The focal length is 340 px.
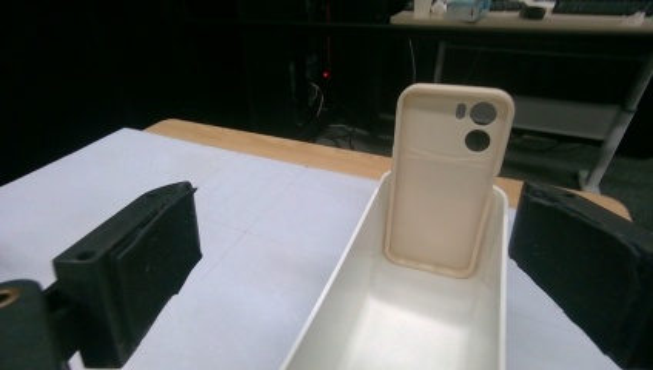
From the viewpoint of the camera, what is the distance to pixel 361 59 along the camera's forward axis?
1.781m

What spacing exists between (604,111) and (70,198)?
1853 mm

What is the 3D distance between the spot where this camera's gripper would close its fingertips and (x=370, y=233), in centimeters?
16.3

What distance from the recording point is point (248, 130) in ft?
5.448

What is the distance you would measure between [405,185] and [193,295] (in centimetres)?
22.0

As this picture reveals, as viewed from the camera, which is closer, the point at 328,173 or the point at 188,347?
the point at 188,347

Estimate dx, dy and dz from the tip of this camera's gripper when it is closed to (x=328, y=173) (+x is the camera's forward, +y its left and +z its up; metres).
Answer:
(0.365, 0.004, 0.023)

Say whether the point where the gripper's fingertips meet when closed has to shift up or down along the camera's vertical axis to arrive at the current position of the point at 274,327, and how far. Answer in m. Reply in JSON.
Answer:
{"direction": "down", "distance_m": 0.114}

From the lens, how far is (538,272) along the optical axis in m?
0.082

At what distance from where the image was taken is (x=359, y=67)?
1.811 m

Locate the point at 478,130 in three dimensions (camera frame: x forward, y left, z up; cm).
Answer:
(26.1, -11.9, 4.3)

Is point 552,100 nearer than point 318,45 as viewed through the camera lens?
Yes

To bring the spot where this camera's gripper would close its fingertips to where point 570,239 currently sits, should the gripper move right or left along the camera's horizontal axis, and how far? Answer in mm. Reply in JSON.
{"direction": "right", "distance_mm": 45}

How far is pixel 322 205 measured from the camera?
1.371 feet

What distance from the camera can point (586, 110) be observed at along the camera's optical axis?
145.1 centimetres

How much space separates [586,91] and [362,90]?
1.034 metres

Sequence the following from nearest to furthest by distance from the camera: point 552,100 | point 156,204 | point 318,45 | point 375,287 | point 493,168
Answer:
1. point 156,204
2. point 493,168
3. point 375,287
4. point 552,100
5. point 318,45

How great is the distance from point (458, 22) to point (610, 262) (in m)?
1.203

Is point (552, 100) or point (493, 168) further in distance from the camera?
point (552, 100)

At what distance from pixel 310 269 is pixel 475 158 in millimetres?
184

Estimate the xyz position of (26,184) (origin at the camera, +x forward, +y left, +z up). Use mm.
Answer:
(483, 434, 1)

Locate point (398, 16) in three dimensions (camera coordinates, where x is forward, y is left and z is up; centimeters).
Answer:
(123.4, -26.9, 62.5)

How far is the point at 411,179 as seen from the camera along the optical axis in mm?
286

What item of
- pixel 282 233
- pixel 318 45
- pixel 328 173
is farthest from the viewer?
pixel 318 45

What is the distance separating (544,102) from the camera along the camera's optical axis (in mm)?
1510

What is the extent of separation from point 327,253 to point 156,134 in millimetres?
433

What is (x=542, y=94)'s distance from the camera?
1.565 m
